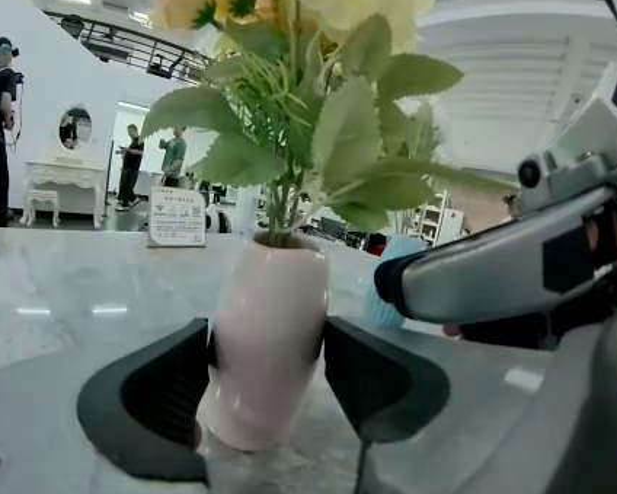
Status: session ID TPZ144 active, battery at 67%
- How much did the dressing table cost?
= The photo can't tell me that.
- If I'm looking through this camera, how far away is point column 184, row 99, in centimetres? Just the number.
= 6.1
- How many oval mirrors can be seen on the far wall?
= One.
- Is it the flowers seen at column 297, row 61 or point column 85, row 64 that's closer to the camera?
= flowers seen at column 297, row 61
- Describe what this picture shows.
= A gripper's two black jaws are on either side of a pale pink vase of artificial-looking flowers and leaves on a shiny table, with people and a white dressing table in the room behind.
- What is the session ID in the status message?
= TPZ144
